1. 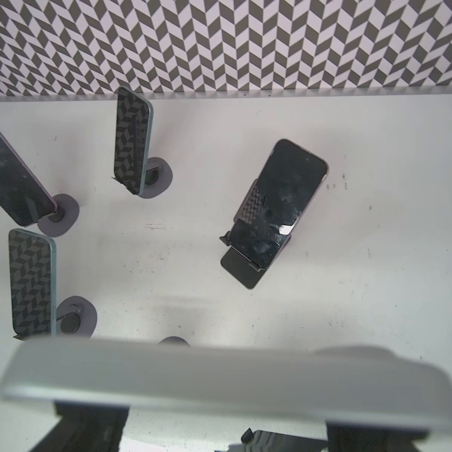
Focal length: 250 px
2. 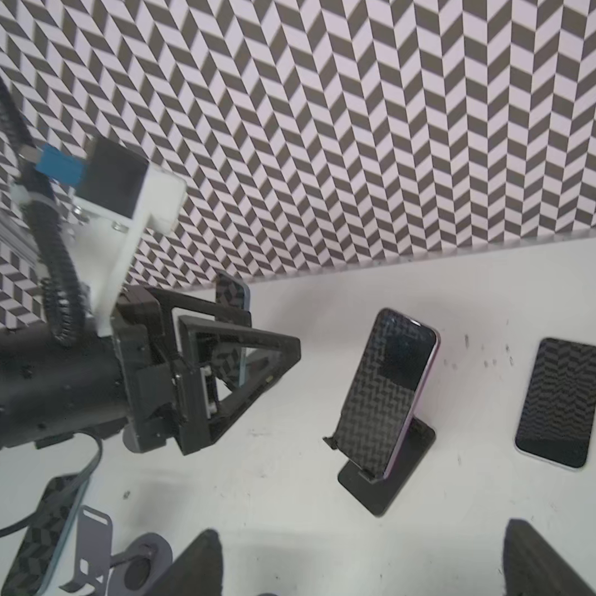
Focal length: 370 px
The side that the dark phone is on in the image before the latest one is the right.
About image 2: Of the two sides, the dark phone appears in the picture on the right.
